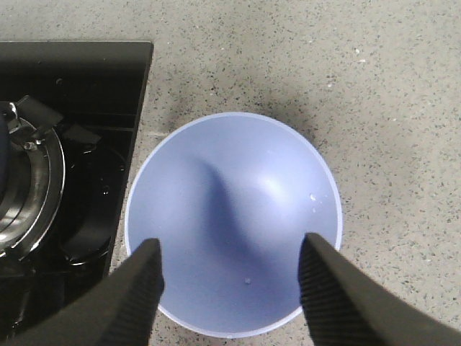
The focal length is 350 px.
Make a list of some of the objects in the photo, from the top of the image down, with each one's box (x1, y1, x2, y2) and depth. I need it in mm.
black gas stove: [0, 42, 152, 341], 369 mm
light blue bowl: [125, 112, 342, 338], 302 mm

